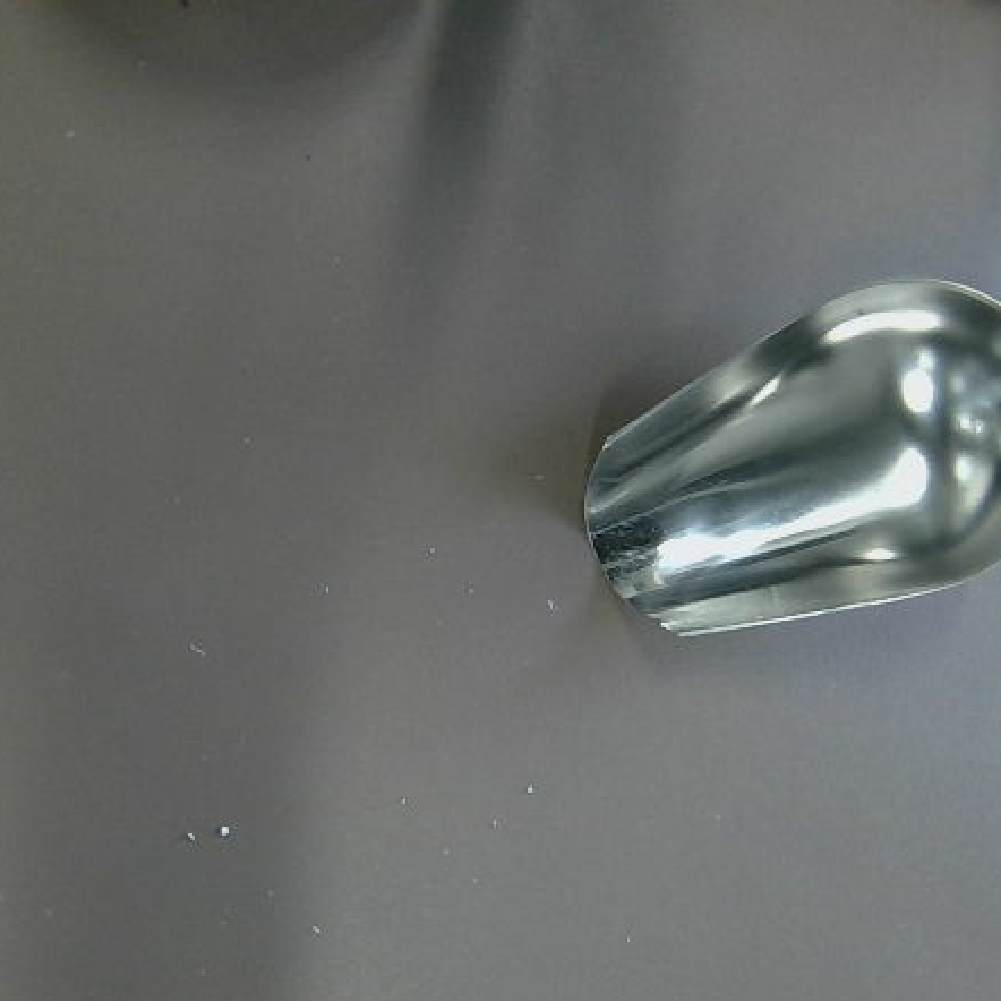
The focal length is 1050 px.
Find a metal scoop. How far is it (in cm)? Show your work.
Position in the image: (870, 454)
Endpoints: (845, 298), (981, 569)
Size in the image = √((981 − 845)² + (569 − 298)²) = 303 px
True size ≈ 9.6 cm
Distance = focal length × true size ÷ size in the image = 1050 × 9.6 ÷ 303 = 33.3 cm
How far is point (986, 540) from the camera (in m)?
0.333
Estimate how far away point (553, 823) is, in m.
0.356
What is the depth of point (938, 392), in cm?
33.3
